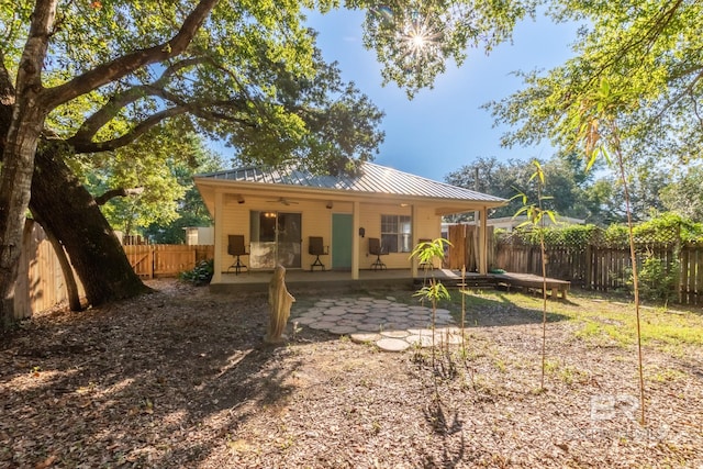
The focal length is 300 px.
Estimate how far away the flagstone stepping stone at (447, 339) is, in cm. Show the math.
Opposite edges: (434, 338), (460, 340)
True size ≈ 35.2 cm
Size in the image = √((460 − 434)² + (340 − 338)²) = 26 px
Distance = focal length × true size ÷ size in the image = 300 × 35.2 ÷ 26 = 406.2 cm
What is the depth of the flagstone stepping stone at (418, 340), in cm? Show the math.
Opposite edges: (406, 340), (431, 341)
True size ≈ 34.4 cm
Size in the image = √((431 − 406)² + (341 − 340)²) = 25 px
Distance = focal length × true size ÷ size in the image = 300 × 34.4 ÷ 25 = 412.8 cm
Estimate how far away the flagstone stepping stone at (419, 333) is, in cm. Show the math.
Opposite edges: (407, 330), (432, 333)
True size ≈ 37.5 cm
Size in the image = √((432 − 407)² + (333 − 330)²) = 25 px
Distance = focal length × true size ÷ size in the image = 300 × 37.5 ÷ 25 = 450.0 cm
